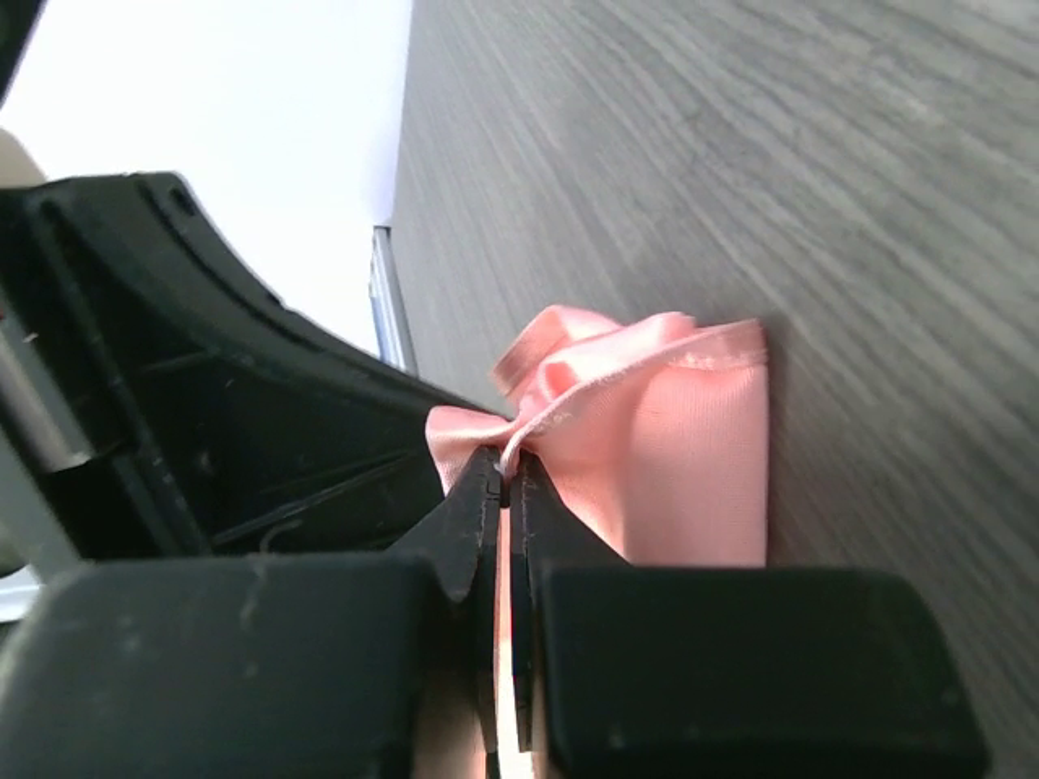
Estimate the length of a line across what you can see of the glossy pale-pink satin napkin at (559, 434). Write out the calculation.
Real span: about 7.1 cm
Edges: (427, 431), (766, 439)
Span in the image = sqrt((766 - 427)^2 + (439 - 431)^2) = 339 px
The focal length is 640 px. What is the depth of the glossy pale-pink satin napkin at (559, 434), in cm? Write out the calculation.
Depth = focal length * real span / span in the image = 640 * 7.1 / 339 = 13.4 cm
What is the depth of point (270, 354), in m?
0.134
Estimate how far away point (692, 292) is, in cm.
14.2
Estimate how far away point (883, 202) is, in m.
0.095
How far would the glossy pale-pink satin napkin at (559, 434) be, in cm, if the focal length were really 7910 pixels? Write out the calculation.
Depth = focal length * real span / span in the image = 7910 * 7.1 / 339 = 165.7 cm
